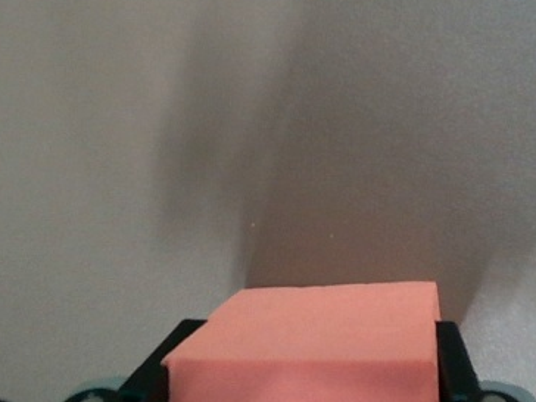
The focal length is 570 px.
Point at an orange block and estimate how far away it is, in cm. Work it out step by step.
Location: (305, 386)
Edges: (171, 389), (438, 389)
Size in the image = 438 − 171 = 267 px
Physical size ≈ 5.9 cm
Depth = focal length × physical size / size in the image = 570 × 5.9 / 267 = 12.6 cm
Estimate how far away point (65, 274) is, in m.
0.192
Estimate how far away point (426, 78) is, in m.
0.167
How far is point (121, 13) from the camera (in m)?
0.183
